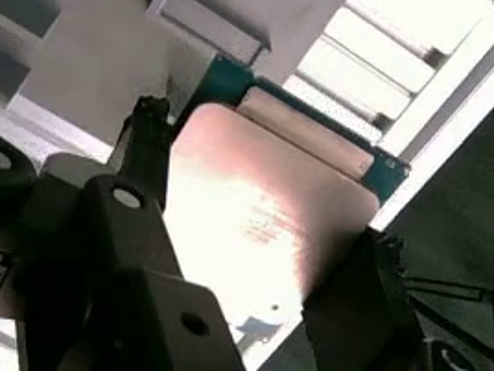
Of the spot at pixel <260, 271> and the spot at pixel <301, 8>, the spot at pixel <301, 8> is lower.
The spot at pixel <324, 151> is 22 cm above the table.
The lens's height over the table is 34 cm.
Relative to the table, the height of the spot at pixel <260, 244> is 22 cm.
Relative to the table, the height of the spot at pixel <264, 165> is 22 cm.
